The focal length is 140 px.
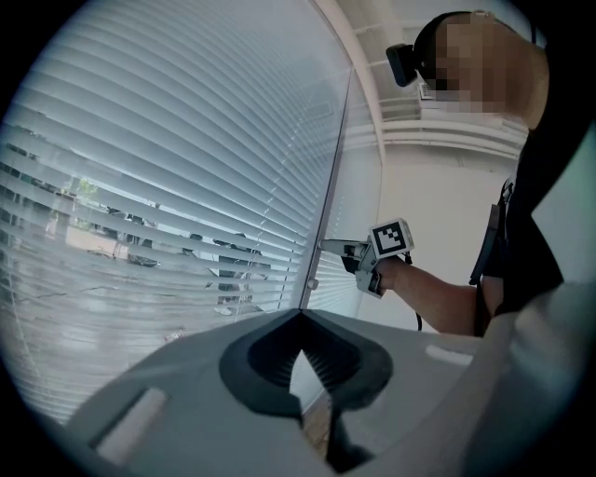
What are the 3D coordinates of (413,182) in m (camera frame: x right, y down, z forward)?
(1.361, -0.667, 1.333)

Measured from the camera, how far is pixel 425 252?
1113 mm

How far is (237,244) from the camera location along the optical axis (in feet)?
0.723

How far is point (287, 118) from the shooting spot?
0.253 metres

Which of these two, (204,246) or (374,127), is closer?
(204,246)

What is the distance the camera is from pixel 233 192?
20.0cm

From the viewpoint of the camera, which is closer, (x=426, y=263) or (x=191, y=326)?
(x=191, y=326)

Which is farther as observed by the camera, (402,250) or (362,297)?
(362,297)

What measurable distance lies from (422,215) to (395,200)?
0.338 meters

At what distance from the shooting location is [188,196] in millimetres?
149

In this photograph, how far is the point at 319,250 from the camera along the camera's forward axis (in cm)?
39.9

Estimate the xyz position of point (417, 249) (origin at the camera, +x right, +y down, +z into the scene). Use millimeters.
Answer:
(1173, 110, 1152)

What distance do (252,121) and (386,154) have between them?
2113 millimetres

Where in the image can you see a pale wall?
[438,205]

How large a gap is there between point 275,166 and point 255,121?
9.0 cm

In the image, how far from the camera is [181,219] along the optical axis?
0.146 m

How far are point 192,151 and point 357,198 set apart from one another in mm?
713

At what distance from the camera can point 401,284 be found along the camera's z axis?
0.760 ft
